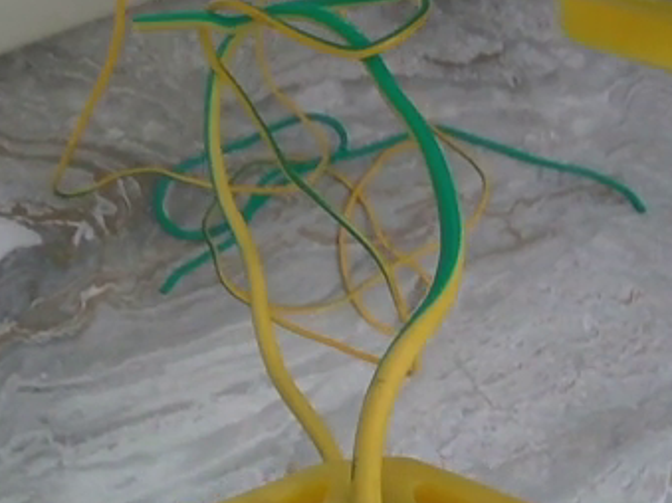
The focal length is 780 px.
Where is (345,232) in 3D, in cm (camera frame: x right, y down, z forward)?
(0.4, -0.7, 29.8)

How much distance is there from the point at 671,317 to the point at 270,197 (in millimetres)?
167

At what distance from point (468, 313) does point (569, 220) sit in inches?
2.53

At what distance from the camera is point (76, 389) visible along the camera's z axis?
0.843 ft

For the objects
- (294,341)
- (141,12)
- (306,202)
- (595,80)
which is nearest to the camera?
(294,341)

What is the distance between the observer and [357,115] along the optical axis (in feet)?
1.052

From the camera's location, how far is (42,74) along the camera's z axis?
301mm

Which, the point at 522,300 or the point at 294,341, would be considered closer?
the point at 294,341

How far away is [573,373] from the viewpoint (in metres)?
0.292

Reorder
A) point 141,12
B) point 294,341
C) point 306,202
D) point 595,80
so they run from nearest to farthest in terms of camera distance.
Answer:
point 294,341 → point 306,202 → point 141,12 → point 595,80

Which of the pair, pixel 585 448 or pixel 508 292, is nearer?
pixel 585 448

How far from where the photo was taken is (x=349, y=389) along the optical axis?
27.4 centimetres

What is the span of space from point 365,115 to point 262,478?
5.89 inches

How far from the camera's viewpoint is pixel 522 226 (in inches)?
12.37

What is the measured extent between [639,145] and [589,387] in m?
0.119

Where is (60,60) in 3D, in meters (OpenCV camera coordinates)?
(-0.108, -0.075, 0.305)

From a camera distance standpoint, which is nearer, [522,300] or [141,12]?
[522,300]

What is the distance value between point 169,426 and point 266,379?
0.116 ft

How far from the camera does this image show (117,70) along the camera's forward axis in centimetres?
30.8

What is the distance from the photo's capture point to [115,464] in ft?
0.821

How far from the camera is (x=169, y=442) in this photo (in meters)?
0.256

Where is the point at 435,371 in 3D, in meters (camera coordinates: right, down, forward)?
(0.036, 0.043, 0.283)

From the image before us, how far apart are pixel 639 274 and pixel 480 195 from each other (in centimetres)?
7.3
